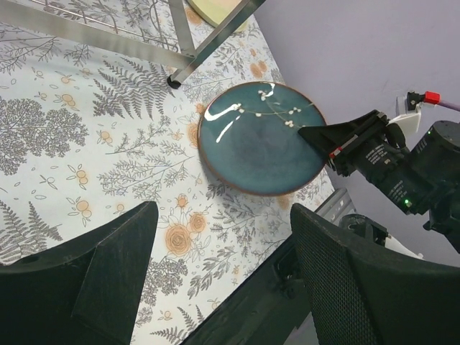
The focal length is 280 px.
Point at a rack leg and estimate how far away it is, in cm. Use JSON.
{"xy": [211, 39], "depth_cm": 37.5}
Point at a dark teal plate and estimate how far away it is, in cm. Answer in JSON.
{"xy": [251, 145], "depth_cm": 47.1}
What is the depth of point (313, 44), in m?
0.69
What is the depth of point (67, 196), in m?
0.30
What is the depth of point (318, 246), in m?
0.10
